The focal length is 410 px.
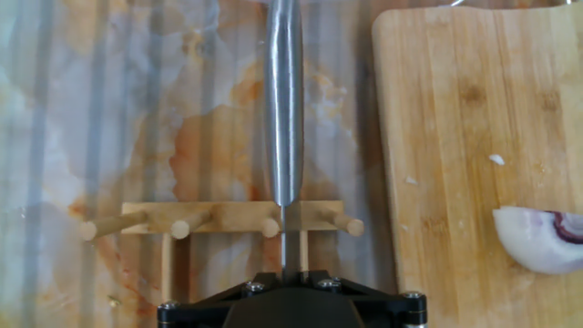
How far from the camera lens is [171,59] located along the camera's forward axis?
31.5 cm

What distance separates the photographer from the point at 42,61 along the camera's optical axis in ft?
1.008

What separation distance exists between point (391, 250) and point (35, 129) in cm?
28.1

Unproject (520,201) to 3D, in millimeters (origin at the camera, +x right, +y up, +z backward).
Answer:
(170, -24, -311)

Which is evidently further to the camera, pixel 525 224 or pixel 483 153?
pixel 483 153

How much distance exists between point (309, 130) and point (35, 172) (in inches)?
8.04

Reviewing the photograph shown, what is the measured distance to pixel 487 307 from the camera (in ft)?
0.997

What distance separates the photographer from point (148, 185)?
0.308 m

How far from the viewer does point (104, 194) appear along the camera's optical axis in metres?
0.305

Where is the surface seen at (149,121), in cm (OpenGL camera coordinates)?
(-10.9, 3.6, -31.1)

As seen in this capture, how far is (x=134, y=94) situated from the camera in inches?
12.25

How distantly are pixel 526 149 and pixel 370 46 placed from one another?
143 millimetres

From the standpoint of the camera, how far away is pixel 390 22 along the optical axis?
0.313 m

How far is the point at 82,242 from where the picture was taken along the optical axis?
301 millimetres

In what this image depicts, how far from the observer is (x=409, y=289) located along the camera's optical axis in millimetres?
301

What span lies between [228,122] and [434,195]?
0.164 metres

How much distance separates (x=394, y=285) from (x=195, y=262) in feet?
0.501

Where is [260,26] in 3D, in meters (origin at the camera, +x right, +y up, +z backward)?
(-0.027, 0.112, -0.322)
